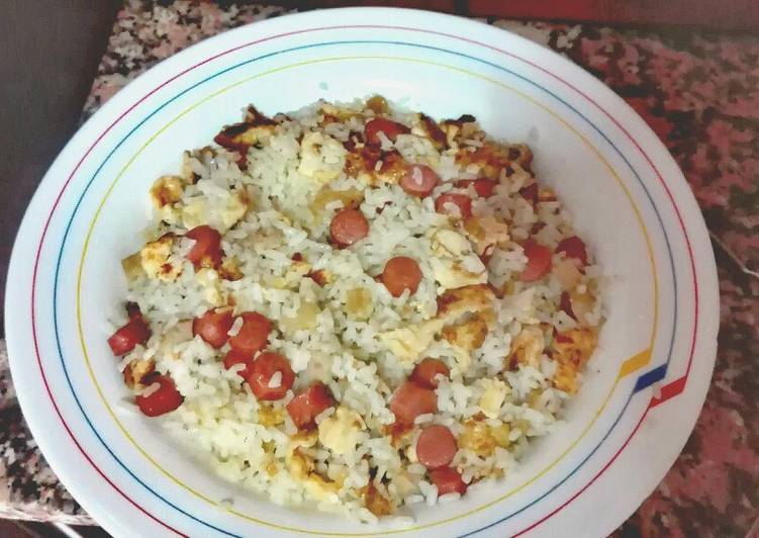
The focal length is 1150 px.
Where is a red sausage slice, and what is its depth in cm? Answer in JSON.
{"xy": [267, 374], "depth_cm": 39.9}
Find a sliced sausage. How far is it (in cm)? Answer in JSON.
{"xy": [412, 402], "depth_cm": 39.6}
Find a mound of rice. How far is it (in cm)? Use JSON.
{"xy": [357, 310], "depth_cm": 41.5}
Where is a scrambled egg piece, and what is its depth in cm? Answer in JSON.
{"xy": [494, 157], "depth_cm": 44.2}
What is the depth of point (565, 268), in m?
0.42
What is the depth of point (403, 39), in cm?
45.7
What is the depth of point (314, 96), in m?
0.47
